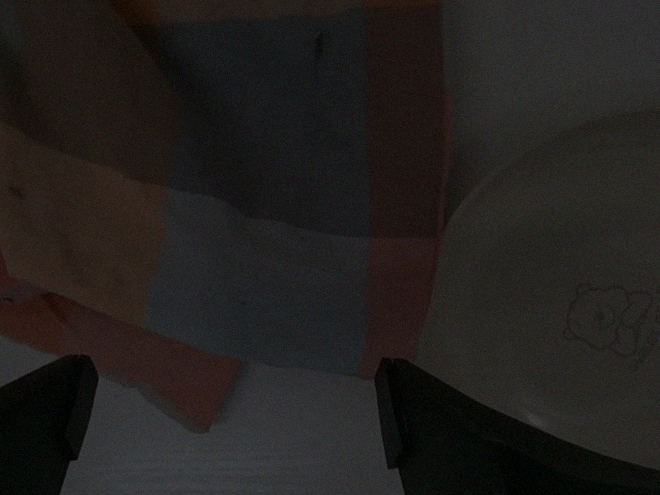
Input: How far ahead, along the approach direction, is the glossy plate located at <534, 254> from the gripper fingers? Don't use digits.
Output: eleven centimetres
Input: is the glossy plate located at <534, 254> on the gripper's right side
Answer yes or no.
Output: yes
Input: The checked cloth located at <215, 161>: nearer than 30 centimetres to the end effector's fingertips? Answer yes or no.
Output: yes
